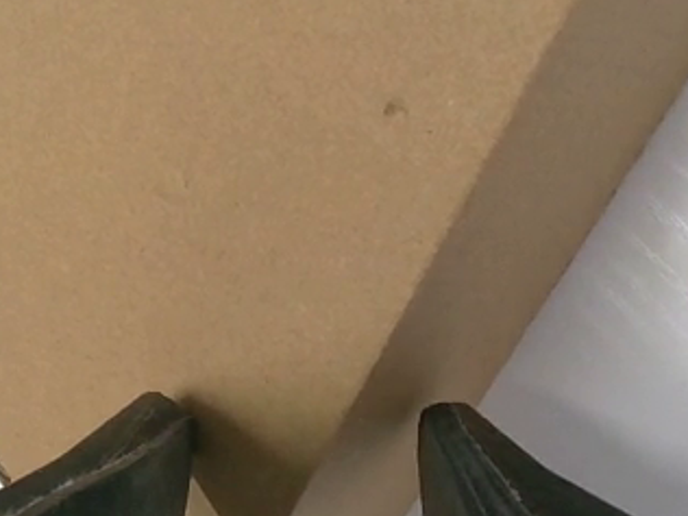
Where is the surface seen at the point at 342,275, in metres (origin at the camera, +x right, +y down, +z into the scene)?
(0.000, 0.003, 0.125)

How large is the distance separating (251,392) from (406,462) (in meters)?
0.045

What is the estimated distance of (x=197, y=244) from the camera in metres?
0.142

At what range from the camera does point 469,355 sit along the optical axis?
157 millimetres

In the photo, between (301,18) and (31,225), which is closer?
(301,18)

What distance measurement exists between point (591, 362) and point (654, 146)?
4.3cm

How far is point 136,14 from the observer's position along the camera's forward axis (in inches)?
5.64

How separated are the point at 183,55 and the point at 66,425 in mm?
79

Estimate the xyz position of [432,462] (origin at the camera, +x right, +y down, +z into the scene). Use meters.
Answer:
(0.013, 0.031, 0.130)

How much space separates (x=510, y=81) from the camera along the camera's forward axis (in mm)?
107

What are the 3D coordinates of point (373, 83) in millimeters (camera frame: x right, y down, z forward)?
(4, -24, 118)

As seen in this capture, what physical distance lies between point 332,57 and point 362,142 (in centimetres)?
1.3

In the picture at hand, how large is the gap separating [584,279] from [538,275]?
1.5 centimetres

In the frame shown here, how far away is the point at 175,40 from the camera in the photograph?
139 mm

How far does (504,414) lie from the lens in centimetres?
18.1

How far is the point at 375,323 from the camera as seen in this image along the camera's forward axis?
0.123m

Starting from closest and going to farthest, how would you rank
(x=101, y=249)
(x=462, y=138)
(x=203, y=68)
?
(x=462, y=138) < (x=203, y=68) < (x=101, y=249)

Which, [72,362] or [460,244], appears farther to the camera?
[72,362]

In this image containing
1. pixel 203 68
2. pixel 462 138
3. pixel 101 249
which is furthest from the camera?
pixel 101 249

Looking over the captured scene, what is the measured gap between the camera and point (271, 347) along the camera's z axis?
0.442 ft

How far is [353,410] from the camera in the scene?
129 mm

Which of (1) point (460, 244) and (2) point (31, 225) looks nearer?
(1) point (460, 244)

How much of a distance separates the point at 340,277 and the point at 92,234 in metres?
0.057
